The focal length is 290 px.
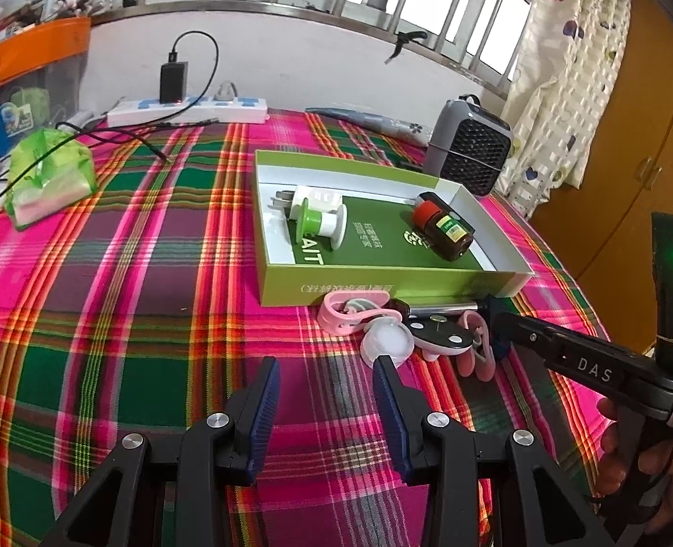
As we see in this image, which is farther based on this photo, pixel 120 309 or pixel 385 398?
pixel 120 309

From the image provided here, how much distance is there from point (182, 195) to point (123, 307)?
12.0cm

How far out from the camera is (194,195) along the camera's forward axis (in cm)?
22.3

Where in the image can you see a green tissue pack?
(48, 177)

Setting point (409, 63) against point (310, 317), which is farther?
point (409, 63)

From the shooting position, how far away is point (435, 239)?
25.1 centimetres

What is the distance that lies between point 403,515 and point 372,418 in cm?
5.6

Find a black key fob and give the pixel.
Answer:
(439, 334)

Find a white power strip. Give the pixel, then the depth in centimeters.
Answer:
(222, 113), 35.7 centimeters

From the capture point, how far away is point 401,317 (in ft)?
0.574

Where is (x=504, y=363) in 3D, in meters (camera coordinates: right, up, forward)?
(0.129, -0.067, 0.189)

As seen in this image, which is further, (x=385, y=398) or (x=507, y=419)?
(x=507, y=419)

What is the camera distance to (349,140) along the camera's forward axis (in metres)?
0.422

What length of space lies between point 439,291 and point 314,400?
118 millimetres

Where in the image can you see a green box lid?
(373, 283)

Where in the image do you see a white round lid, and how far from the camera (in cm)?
(387, 341), 15.2 cm

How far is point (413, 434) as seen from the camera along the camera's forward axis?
0.072 m

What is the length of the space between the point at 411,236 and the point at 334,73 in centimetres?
50.3

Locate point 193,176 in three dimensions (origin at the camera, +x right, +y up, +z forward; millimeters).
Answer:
(-133, 93, 242)

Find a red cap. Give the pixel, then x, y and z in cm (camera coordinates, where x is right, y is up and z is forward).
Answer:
(425, 214), at (8.1, 5.4, 25.7)

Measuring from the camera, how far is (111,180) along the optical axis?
0.694 ft

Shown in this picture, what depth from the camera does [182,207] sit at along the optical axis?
209 millimetres

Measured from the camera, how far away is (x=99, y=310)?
13.0 cm
